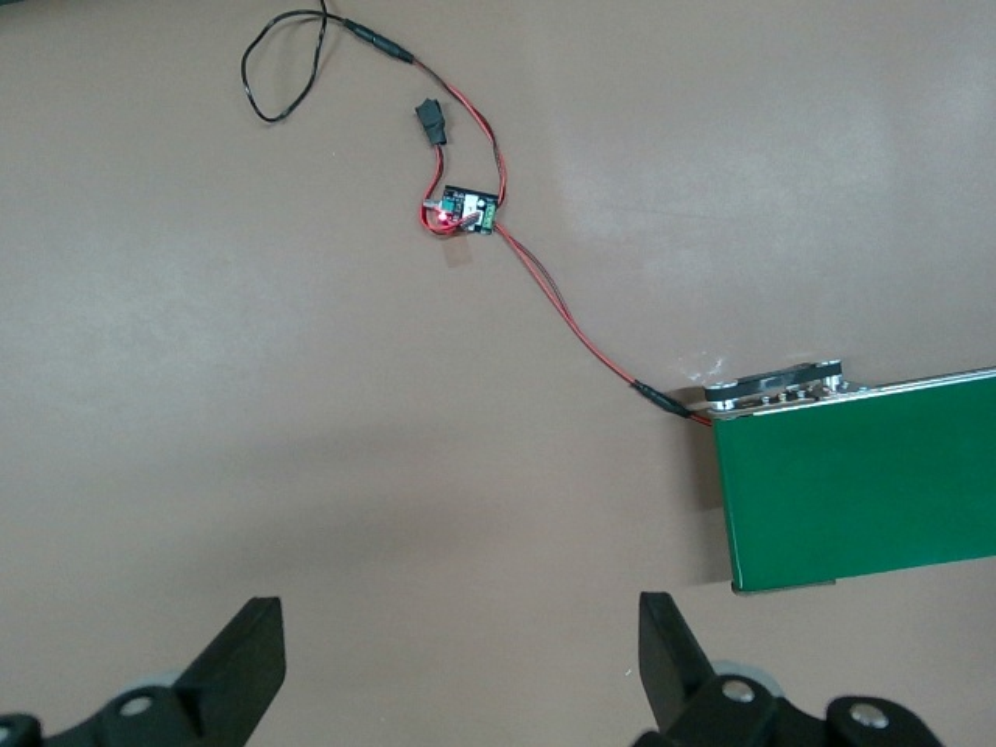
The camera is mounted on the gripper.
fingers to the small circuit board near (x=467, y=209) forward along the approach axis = 15 in
